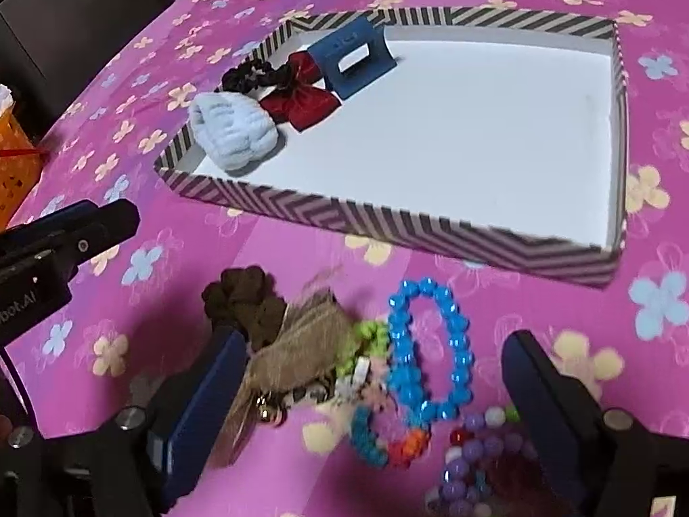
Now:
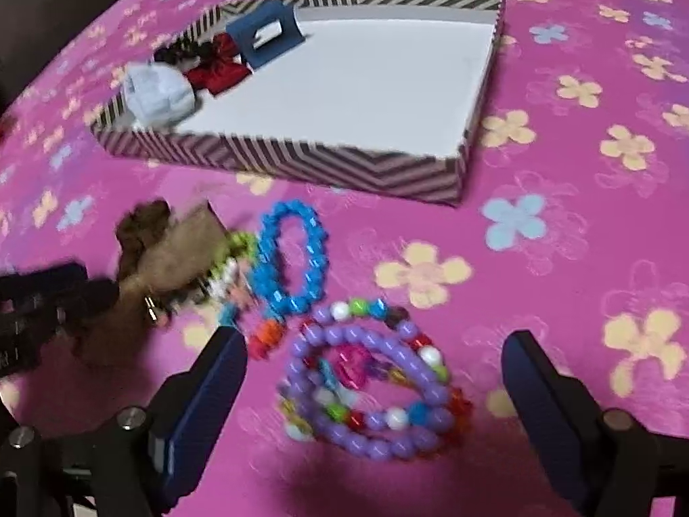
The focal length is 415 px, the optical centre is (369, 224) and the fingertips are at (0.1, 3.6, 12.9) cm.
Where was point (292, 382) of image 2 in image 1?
[441, 494]
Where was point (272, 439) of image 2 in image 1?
out of view
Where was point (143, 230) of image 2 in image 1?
[239, 306]
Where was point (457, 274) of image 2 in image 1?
[610, 369]
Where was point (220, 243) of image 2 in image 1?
[345, 336]
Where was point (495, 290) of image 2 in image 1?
[645, 385]
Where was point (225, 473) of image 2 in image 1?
out of view
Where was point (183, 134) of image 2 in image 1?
[279, 190]
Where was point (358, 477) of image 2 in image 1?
out of view
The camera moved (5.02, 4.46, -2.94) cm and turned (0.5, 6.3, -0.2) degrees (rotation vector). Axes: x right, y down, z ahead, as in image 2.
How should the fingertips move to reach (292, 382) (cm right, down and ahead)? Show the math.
In image 1: (441, 494)
Lens distortion: too large to triangulate
Depth ≈ 17.1 cm
Right of the camera ≈ -3.4 cm
Down from the camera ≈ 6.9 cm
From the fingertips = (right, down, depth) − fingertips = (-3.4, 6.9, 17.1) − (0.1, 3.6, 12.9) = (-3.5, 3.3, 4.2) cm
Would the fingertips close on that exact spot? no
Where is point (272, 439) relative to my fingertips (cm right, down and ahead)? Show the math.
In image 1: out of view, so can't triangulate
Depth ≈ 16.8 cm
Right of the camera ≈ -4.4 cm
Down from the camera ≈ 9.8 cm
From the fingertips = (right, down, depth) − fingertips = (-4.4, 9.8, 16.8) − (0.1, 3.6, 12.9) = (-4.5, 6.2, 3.9) cm
Would the fingertips close on that exact spot? no
